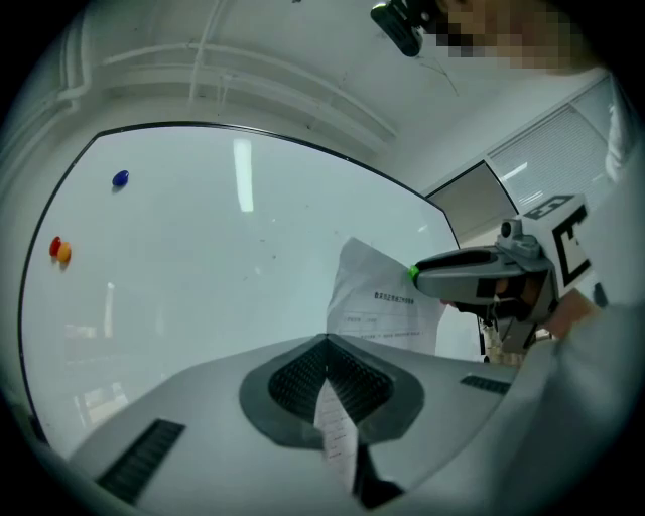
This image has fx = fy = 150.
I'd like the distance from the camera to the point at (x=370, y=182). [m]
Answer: 0.339 metres
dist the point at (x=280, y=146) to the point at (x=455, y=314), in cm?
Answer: 60.2 centimetres
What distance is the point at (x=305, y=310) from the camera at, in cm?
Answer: 17.2 centimetres
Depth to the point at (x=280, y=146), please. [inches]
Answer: 9.9 inches
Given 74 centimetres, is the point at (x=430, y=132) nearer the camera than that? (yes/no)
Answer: no
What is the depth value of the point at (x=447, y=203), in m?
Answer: 2.407 metres
